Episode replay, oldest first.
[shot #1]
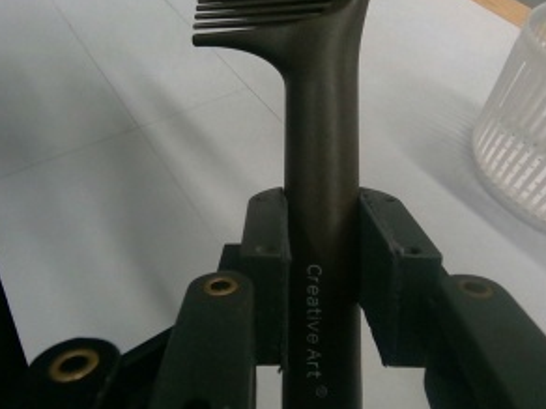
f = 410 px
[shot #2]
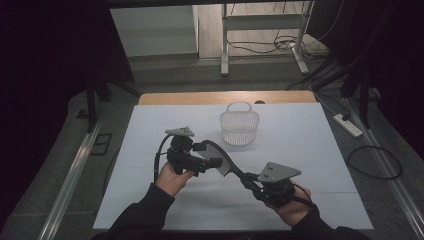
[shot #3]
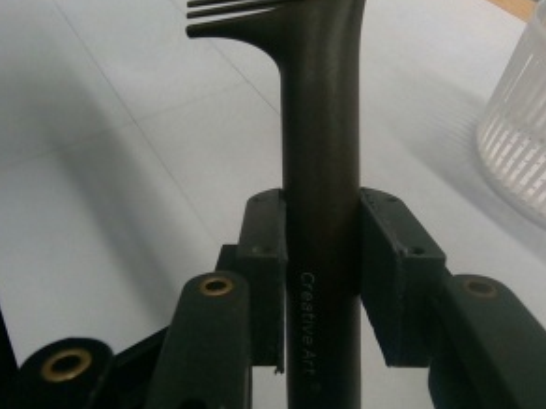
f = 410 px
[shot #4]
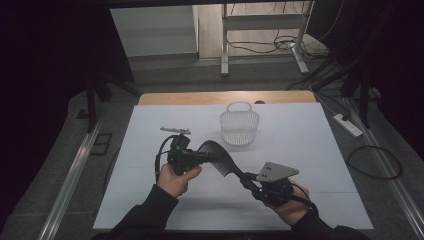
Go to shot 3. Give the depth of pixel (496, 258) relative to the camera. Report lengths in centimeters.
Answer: 24
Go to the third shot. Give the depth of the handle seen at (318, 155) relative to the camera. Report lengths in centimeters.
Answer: 9
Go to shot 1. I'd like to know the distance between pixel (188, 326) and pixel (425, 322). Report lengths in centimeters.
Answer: 4
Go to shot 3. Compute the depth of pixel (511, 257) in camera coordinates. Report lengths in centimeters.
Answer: 24
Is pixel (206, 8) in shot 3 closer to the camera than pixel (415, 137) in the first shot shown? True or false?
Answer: true
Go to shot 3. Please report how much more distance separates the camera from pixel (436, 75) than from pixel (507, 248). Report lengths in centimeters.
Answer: 10
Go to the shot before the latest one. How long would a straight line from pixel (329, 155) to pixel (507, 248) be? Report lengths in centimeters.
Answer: 20
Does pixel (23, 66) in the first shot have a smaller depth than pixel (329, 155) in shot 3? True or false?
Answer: false
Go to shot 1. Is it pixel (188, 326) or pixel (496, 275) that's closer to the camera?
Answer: pixel (188, 326)
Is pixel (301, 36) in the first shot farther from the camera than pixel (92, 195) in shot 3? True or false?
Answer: false
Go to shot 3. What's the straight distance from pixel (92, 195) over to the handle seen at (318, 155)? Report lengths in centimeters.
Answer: 20
